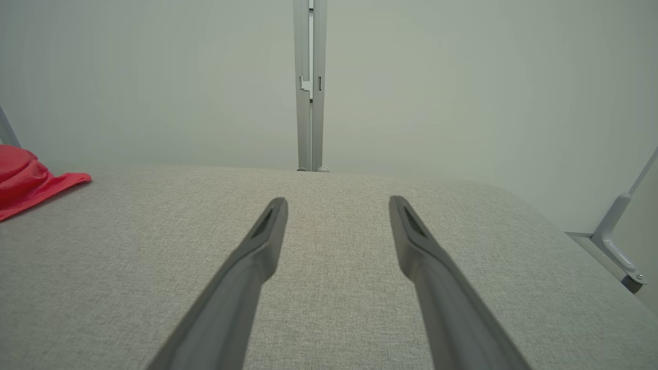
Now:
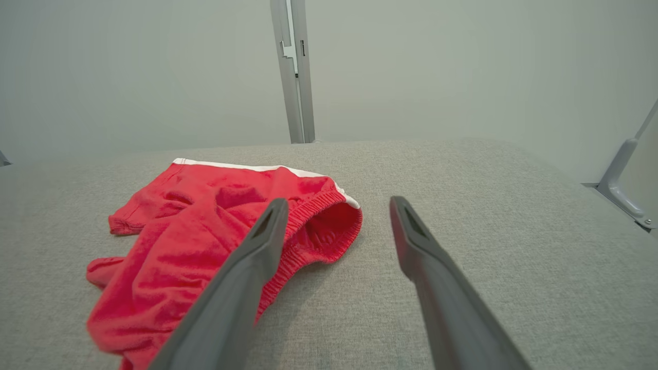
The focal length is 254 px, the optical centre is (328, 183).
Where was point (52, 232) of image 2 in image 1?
[73, 233]
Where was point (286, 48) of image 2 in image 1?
[304, 82]
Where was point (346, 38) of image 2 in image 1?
[360, 78]
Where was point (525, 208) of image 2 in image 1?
[512, 256]
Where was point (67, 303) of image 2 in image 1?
[85, 303]
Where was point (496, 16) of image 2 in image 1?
[499, 71]
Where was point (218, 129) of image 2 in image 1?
[231, 147]
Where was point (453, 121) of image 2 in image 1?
[454, 162]
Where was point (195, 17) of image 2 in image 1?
[224, 46]
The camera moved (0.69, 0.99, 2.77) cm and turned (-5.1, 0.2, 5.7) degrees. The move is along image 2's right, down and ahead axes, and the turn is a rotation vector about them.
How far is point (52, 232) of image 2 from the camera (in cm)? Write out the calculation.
Match in image 1: (73, 233)
Lens distortion: too large to triangulate
Depth ≈ 26.4 cm
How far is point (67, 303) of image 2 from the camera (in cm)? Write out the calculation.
Match in image 1: (85, 303)
Lens distortion: too large to triangulate
Depth ≈ 19.4 cm
